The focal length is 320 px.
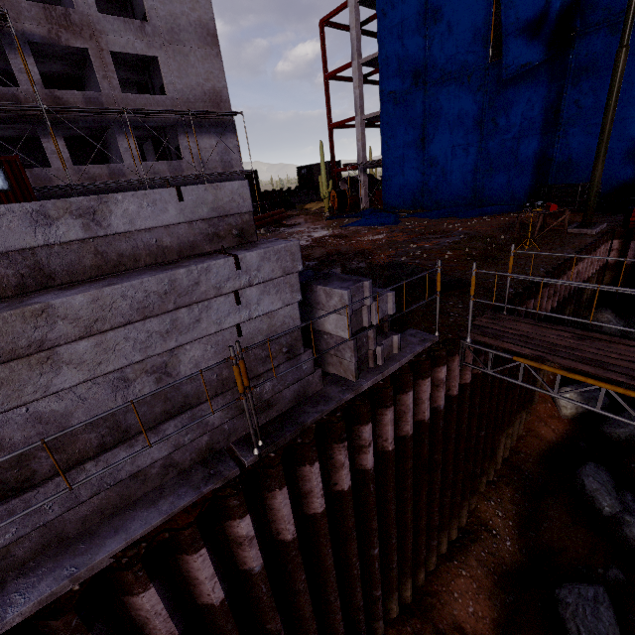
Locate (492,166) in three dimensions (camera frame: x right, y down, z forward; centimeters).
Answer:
(1087, -939, 1970)

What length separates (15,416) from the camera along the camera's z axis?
2564 mm

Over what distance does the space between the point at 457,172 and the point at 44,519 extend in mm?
24926

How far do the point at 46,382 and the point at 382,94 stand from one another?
92.3 feet

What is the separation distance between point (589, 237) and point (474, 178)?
11.2m

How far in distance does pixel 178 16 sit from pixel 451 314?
27.6 metres

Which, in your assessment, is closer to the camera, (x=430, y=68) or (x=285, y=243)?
(x=285, y=243)

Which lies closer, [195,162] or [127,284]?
[127,284]

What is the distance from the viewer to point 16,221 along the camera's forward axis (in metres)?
2.74

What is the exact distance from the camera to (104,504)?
317 centimetres

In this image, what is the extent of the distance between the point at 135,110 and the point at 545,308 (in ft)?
79.4

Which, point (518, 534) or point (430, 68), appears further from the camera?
point (430, 68)

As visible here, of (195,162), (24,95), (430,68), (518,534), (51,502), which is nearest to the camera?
(51,502)

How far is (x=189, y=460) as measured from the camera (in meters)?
3.66

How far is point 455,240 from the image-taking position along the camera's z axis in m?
13.0

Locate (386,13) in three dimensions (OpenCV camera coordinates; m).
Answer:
(4.69, -20.67, 21.58)

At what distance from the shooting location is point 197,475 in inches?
140

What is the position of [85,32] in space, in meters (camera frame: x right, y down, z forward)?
(-13.65, -16.80, 18.70)

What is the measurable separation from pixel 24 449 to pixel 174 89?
89.1ft

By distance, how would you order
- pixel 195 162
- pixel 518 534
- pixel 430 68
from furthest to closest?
pixel 195 162, pixel 430 68, pixel 518 534

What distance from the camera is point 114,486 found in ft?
10.5

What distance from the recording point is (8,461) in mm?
2617

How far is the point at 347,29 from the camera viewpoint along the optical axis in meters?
29.9
